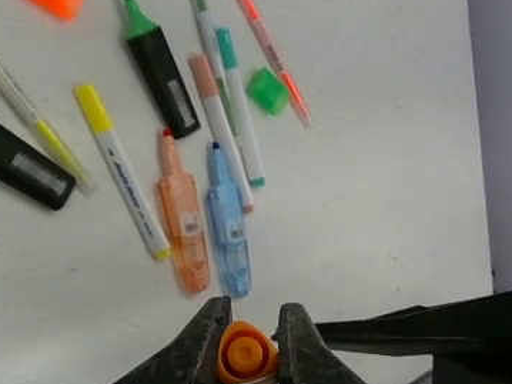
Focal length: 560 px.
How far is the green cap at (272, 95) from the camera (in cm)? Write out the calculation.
Real size ≈ 3.7 cm
Opposite edges: (252, 75), (284, 107)
Apparent size = √((284 - 252)² + (107 - 75)²) = 45 px
Distance = focal length × real size / apparent size = 560 × 3.7 / 45 = 46.0 cm
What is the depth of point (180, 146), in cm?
40.3
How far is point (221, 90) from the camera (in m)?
0.424
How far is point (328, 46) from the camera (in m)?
0.520
